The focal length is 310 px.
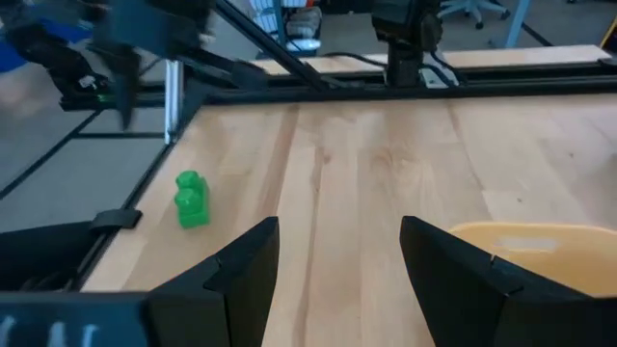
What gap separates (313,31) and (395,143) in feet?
8.526

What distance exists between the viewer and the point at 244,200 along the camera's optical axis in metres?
0.370

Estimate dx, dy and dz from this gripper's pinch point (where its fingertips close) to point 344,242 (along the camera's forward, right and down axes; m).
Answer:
(0.204, 0.025, 0.049)

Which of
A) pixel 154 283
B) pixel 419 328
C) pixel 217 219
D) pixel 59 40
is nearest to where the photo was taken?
pixel 419 328

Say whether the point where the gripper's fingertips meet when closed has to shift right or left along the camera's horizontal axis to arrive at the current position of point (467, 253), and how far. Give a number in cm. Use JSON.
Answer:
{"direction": "right", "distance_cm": 2.7}

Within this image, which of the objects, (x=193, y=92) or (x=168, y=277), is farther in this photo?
(x=193, y=92)

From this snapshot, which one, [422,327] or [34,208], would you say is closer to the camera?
[422,327]

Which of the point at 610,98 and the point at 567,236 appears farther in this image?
the point at 610,98

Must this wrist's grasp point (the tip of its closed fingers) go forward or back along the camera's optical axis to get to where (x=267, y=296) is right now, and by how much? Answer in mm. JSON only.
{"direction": "back", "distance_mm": 22}

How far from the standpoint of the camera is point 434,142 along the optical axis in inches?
16.41

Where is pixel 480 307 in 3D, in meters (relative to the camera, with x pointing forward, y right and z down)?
(0.064, 0.035, 0.027)

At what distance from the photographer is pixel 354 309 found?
26.2cm

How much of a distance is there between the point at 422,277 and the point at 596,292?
0.768ft

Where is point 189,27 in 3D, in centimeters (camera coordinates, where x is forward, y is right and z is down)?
(24.5, -9.5, -11.7)

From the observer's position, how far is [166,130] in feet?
1.579

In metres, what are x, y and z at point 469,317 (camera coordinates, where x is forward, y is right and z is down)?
(0.067, 0.035, 0.031)

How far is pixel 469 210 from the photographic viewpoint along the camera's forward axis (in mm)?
327

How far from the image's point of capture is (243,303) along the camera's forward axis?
6.7 cm

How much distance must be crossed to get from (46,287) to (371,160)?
36.4 cm

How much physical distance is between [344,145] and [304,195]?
0.106 meters

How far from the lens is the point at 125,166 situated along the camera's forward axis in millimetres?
460

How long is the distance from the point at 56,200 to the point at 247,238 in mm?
1949

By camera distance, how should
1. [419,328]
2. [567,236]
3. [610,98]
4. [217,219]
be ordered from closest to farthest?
[567,236]
[419,328]
[217,219]
[610,98]

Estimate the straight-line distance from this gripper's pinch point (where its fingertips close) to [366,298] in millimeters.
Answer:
186

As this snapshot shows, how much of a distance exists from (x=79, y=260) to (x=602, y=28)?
3662 mm

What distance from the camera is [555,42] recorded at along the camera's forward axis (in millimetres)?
2406

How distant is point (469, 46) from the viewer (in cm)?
250.9
